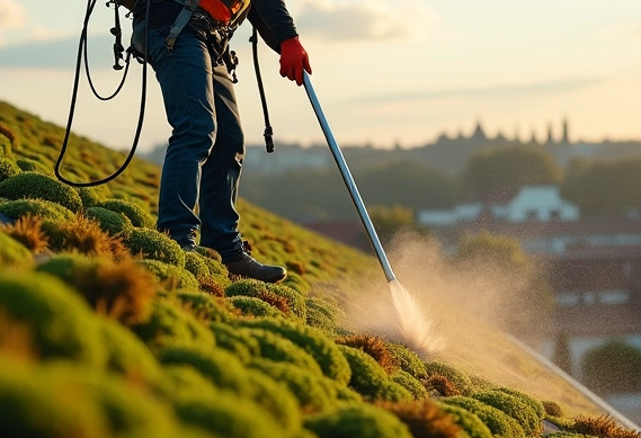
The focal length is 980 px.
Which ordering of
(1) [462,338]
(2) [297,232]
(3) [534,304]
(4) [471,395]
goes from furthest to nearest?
(3) [534,304] > (2) [297,232] > (1) [462,338] > (4) [471,395]

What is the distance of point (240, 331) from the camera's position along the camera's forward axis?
17.2 ft

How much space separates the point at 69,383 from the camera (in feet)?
10.6

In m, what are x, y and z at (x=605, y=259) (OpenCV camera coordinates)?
(18.59, 2.60, 64.29)

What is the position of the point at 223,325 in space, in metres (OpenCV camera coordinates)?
(-0.51, 0.56, 5.25)

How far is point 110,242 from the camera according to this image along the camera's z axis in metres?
6.37

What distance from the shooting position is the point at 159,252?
685cm

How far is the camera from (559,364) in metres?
45.7

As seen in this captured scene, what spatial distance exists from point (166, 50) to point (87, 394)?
4576 millimetres

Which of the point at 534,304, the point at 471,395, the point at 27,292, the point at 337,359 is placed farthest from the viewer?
the point at 534,304

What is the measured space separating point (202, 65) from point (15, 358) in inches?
174

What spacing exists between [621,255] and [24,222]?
66739 mm

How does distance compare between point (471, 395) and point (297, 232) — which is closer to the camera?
point (471, 395)

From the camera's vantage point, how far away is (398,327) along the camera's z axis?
8227 millimetres

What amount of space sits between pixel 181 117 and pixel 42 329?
12.5ft

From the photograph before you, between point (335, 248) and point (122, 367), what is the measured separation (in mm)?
15049

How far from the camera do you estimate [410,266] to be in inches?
582

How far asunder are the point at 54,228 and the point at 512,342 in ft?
30.2

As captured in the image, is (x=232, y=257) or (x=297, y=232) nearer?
(x=232, y=257)

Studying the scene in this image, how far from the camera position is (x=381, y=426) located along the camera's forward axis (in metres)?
4.62

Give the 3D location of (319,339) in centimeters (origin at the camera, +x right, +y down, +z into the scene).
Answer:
(-1, 69, 576)

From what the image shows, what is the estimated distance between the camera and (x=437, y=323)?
9.85 metres

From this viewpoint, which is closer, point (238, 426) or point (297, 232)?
point (238, 426)
